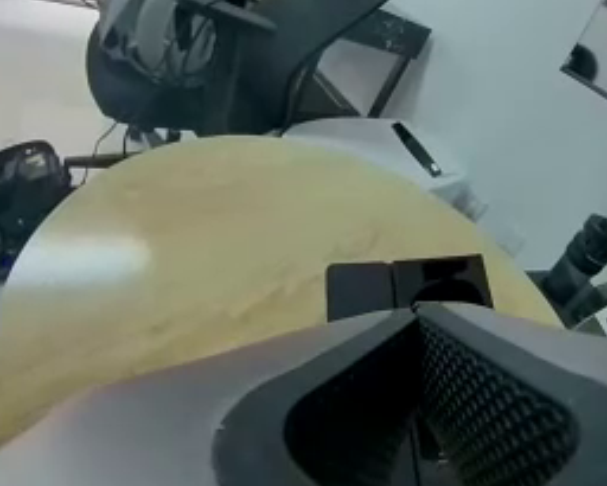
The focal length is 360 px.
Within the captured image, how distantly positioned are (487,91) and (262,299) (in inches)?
42.03

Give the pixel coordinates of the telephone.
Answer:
[409,283]

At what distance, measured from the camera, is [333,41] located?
0.830 metres

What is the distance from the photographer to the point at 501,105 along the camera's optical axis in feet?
3.179

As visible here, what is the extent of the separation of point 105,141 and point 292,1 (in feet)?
2.866

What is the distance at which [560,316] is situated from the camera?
57.3cm

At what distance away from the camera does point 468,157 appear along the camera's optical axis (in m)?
1.123

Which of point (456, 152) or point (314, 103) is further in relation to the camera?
point (314, 103)

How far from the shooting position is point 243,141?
0.457 m

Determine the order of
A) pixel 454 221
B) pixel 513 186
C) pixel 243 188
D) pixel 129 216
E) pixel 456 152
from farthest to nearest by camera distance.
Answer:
1. pixel 456 152
2. pixel 513 186
3. pixel 454 221
4. pixel 243 188
5. pixel 129 216

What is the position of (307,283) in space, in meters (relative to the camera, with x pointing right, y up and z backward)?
(0.003, -0.038, -0.353)

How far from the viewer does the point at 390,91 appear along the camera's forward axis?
1336 millimetres

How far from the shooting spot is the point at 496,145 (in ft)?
3.359

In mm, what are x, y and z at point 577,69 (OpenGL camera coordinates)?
(617, 358, -583)

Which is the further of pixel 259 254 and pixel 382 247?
pixel 382 247

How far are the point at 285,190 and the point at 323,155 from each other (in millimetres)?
113

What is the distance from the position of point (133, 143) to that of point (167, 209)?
1170mm

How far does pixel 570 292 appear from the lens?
1.889 ft
